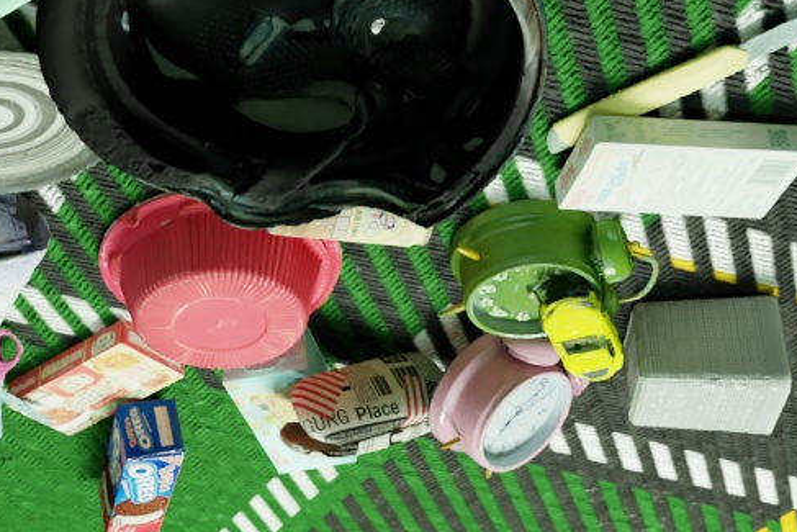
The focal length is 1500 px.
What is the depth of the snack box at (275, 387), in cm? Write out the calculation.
Opposite edges: (276, 360), (329, 468)
Physical span ≈ 10.4 cm
Span in pixels = √((329 - 276)² + (468 - 360)²) = 120 px
Depth = focal length · physical span / span in pixels = 1500 · 10.4 / 120 = 130.0 cm
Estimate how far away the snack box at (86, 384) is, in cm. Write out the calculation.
Opposite edges: (10, 390), (183, 371)
Physical span ≈ 15.2 cm
Span in pixels = √((183 - 10)² + (390 - 371)²) = 174 px
Depth = focal length · physical span / span in pixels = 1500 · 15.2 / 174 = 131.0 cm
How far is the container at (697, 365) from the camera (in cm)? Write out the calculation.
Opposite edges: (624, 365), (790, 365)
Physical span ≈ 13.5 cm
Span in pixels = 790 - 624 = 166 px
Depth = focal length · physical span / span in pixels = 1500 · 13.5 / 166 = 122.0 cm
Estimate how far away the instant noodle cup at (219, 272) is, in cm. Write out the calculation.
Opposite edges: (102, 238), (321, 305)
Physical span ≈ 17.8 cm
Span in pixels = √((321 - 102)² + (305 - 238)²) = 229 px
Depth = focal length · physical span / span in pixels = 1500 · 17.8 / 229 = 116.6 cm
